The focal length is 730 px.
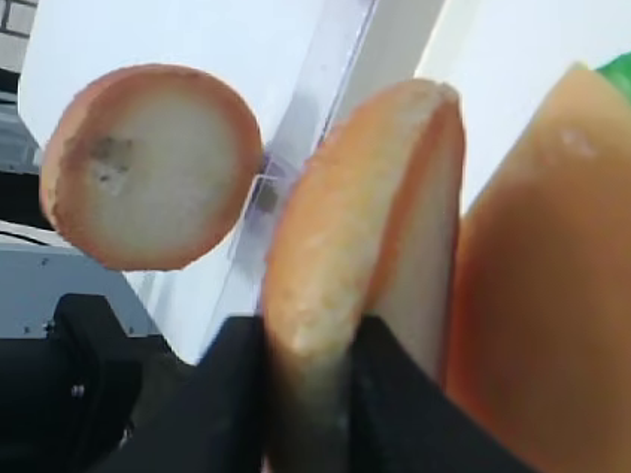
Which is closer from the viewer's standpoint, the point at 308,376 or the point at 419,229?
the point at 308,376

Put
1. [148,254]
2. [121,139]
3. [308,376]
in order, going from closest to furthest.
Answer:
[308,376], [121,139], [148,254]

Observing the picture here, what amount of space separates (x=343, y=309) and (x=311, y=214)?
0.060 ft

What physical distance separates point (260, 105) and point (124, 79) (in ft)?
0.290

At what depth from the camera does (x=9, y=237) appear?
3.303 feet

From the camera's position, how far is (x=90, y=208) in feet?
0.973

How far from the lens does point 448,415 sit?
8.7cm

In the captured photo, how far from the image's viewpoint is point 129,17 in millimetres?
486

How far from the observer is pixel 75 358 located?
472 mm

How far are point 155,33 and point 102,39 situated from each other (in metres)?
0.086

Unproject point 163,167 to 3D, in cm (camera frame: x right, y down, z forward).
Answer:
(-6.4, -2.9, 30.7)

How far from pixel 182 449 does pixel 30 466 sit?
1.383 feet

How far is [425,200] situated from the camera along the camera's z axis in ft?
0.421

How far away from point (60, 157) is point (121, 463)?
0.751 ft

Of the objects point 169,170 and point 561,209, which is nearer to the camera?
point 561,209

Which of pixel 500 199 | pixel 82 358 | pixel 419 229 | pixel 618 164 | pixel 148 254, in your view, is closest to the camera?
pixel 419 229

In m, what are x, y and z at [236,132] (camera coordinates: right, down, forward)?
(-0.035, -0.046, 0.319)

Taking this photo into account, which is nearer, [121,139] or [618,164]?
[618,164]

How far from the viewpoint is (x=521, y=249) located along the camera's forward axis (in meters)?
0.172

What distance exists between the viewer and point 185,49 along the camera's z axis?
0.423 metres

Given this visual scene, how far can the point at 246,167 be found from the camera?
0.329 metres

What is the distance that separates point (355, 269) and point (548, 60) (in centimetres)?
15.4

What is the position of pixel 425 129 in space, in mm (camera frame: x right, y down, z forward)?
(19, -19, 126)
